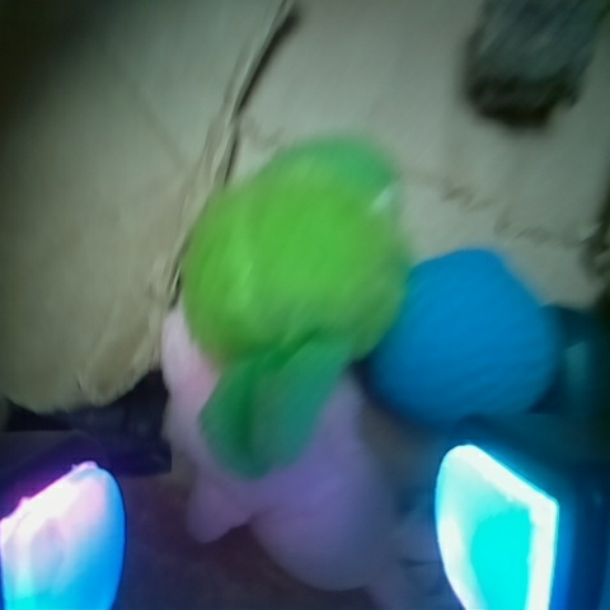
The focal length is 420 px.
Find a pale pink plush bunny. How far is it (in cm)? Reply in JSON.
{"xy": [300, 501], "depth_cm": 8.5}
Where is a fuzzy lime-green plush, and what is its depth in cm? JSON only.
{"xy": [295, 275], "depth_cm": 6.6}
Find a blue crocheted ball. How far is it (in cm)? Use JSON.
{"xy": [467, 337], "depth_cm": 8.2}
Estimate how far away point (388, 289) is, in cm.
7.1
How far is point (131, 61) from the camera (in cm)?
12.1
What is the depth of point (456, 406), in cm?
8.3
